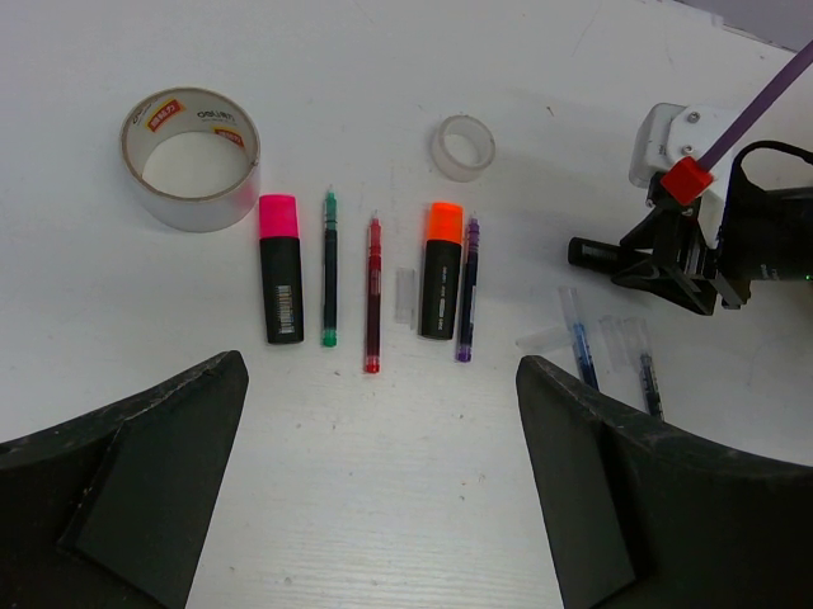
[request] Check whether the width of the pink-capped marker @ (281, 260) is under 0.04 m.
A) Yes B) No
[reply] A)
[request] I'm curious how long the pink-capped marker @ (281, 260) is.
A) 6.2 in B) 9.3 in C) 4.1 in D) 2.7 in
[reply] C)
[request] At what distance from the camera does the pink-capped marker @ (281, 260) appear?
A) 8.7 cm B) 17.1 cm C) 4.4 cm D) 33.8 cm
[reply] D)
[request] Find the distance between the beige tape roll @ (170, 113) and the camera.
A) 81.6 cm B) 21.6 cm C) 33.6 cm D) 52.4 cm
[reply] C)
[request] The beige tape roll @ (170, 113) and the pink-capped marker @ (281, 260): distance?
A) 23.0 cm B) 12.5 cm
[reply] B)
